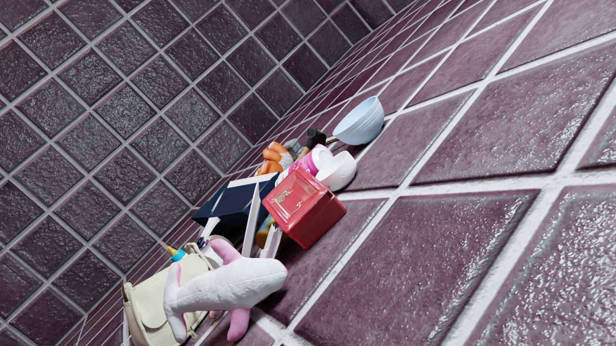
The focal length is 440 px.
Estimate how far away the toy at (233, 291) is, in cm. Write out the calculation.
Edge pixels: (164, 286), (282, 286)
True span: about 22.5 cm
Apparent span = 282 - 164 = 118 px
Depth = focal length * true span / apparent span = 440 * 22.5 / 118 = 83.9 cm
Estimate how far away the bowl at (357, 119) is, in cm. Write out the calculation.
Edge pixels: (338, 139), (380, 102)
True span: about 14.8 cm
Apparent span = sqrt((380 - 338)^2 + (139 - 102)^2) = 56 px
Depth = focal length * true span / apparent span = 440 * 14.8 / 56 = 116.3 cm
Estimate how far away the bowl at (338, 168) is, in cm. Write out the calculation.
Edge pixels: (353, 157), (324, 185)
True span: about 9.4 cm
Apparent span = sqrt((353 - 324)^2 + (185 - 157)^2) = 40 px
Depth = focal length * true span / apparent span = 440 * 9.4 / 40 = 103.4 cm
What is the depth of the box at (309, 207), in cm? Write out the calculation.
Edge pixels: (279, 183), (326, 231)
True span: about 14.2 cm
Apparent span = sqrt((326 - 279)^2 + (231 - 183)^2) = 67 px
Depth = focal length * true span / apparent span = 440 * 14.2 / 67 = 93.3 cm
